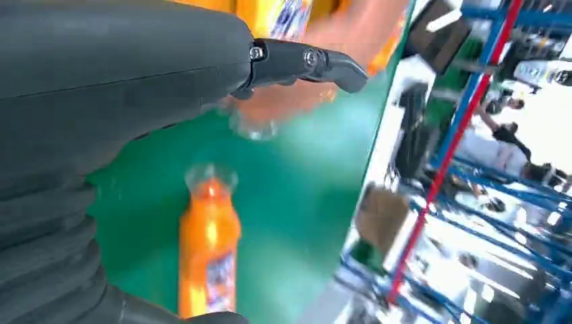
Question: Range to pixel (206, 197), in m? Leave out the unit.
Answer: 0.336

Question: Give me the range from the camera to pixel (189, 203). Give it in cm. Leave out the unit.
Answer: 38.0

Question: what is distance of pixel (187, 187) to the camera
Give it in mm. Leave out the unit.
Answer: 366

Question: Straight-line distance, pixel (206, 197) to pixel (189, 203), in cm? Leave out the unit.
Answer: 5.8

